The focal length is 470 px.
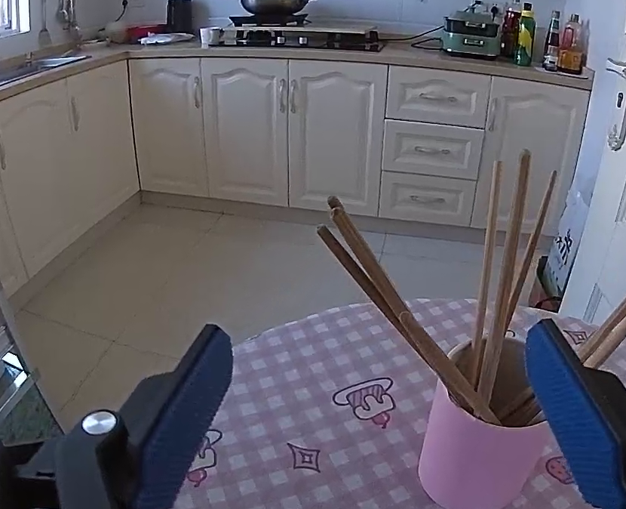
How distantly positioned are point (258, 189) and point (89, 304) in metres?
0.91

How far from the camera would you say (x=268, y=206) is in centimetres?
211.4

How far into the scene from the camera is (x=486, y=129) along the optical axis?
5.511ft

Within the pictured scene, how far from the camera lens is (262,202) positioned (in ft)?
6.94

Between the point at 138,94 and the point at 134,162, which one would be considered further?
the point at 134,162

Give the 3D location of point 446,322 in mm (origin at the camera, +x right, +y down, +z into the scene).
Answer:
(134, 70, 457)

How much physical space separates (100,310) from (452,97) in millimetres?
1526

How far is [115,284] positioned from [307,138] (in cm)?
97.2

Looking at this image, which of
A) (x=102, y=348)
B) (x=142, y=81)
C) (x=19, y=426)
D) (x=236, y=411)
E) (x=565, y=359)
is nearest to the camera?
(x=565, y=359)

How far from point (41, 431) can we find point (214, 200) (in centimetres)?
148.3

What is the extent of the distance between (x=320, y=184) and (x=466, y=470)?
1794 millimetres

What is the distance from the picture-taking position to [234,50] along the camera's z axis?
177.2 centimetres

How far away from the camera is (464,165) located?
1.78 m

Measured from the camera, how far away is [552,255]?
1390 mm

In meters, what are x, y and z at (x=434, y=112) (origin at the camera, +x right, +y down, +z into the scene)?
(0.463, -0.546, 1.704)

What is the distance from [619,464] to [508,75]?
5.835ft

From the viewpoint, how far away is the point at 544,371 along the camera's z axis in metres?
0.11

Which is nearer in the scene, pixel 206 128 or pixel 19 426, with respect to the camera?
pixel 19 426

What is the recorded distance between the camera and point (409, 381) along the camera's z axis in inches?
15.38

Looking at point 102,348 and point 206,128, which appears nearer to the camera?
point 102,348

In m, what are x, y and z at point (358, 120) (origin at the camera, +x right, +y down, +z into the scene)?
(0.176, -0.531, 1.797)

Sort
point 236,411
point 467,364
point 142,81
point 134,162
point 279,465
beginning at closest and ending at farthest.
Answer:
point 467,364, point 279,465, point 236,411, point 142,81, point 134,162

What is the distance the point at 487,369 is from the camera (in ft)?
0.89
